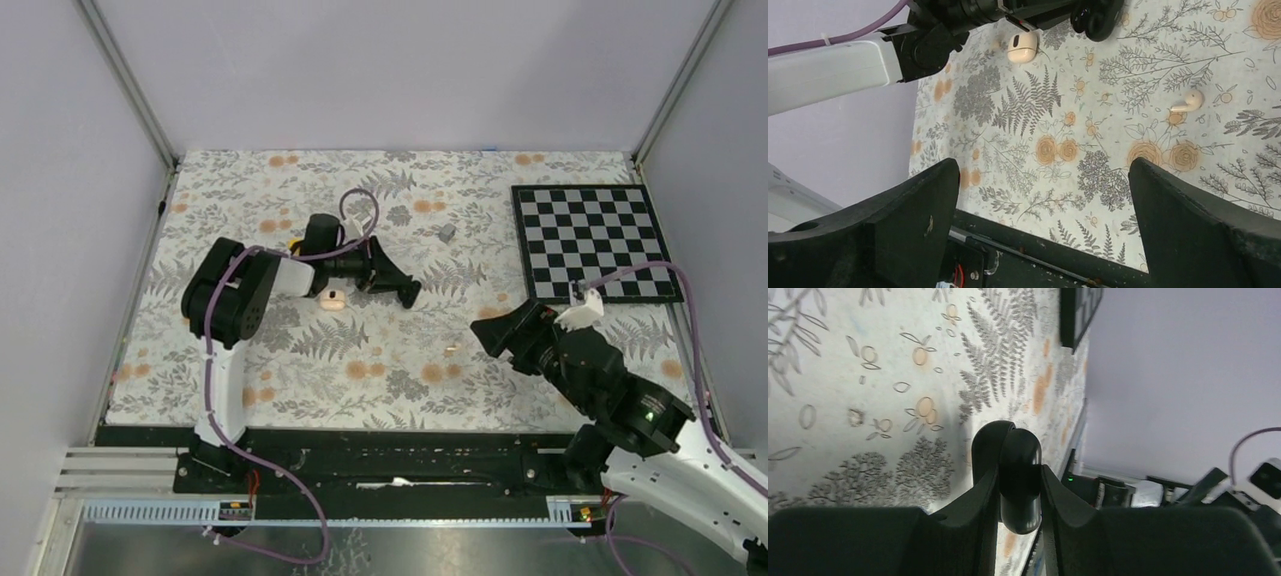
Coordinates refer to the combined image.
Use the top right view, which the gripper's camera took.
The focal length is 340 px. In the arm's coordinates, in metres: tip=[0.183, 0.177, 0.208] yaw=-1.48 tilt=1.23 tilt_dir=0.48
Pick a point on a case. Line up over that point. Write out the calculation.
Case: at (1098, 2)
Where the gripper would land: (1223, 175)
Gap right in the picture ≈ -0.097 m
Gap up in the picture ≈ 0.188 m
Picture right, in the arm's axes = (cos(yaw), sin(yaw)) = (cos(-1.48), sin(-1.48)) = (0.091, -0.996)
Picture up, in the arm's axes = (-sin(yaw), cos(yaw)) = (0.996, 0.091)
Move = gap right * picture right + gap up * picture up = -0.097 * (0.091, -0.996) + 0.188 * (0.996, 0.091) = (0.178, 0.114) m
Goal = tip + move = (0.183, 0.177) + (0.178, 0.114) = (0.361, 0.291) m
Distance to move = sqrt(0.178^2 + 0.114^2) = 0.211 m
Lined up already (within 0.02 m)? 0.211 >= 0.02, so no
